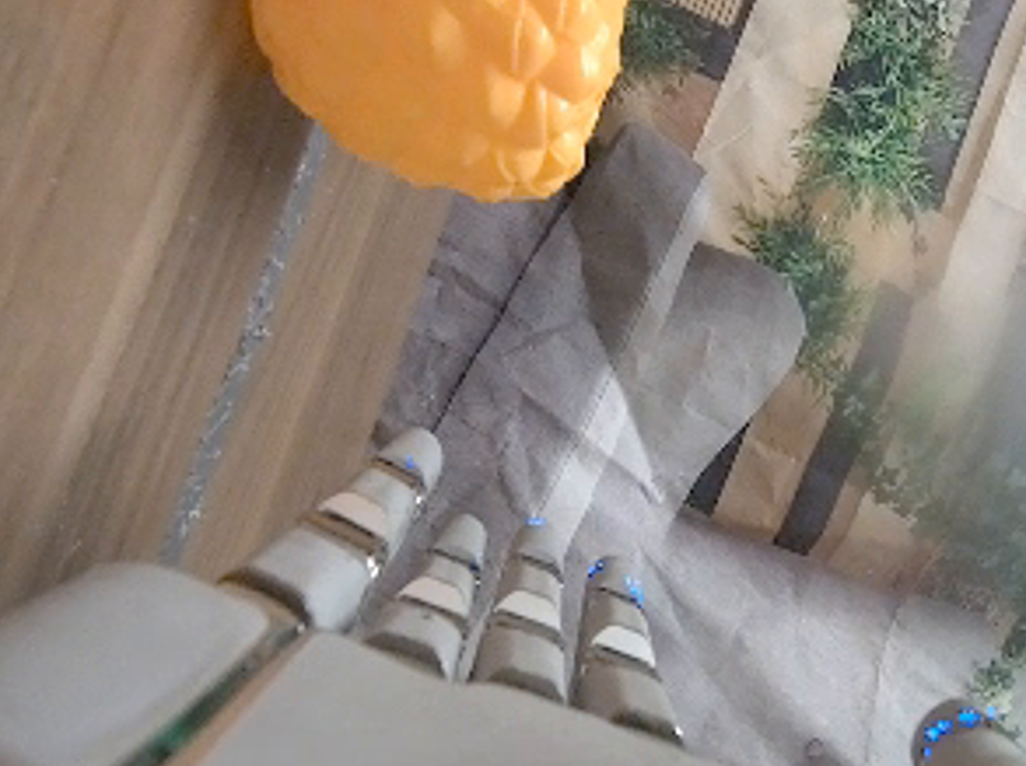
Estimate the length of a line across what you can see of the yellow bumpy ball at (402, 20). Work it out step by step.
Physical size ~ 9.0 cm
Opposite edges: (250, 20), (621, 20)
Size in the image = 621 - 250 = 371 px
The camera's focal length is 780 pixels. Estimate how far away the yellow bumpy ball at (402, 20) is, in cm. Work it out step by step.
Distance = focal length * physical size / size in the image = 780 * 9.0 / 371 = 18.9 cm
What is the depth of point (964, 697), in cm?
57.7
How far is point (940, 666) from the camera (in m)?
0.576
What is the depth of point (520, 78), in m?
0.185
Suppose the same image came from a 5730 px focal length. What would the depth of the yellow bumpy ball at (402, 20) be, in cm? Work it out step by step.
Distance = focal length * physical size / size in the image = 5730 * 9.0 / 371 = 139.0 cm
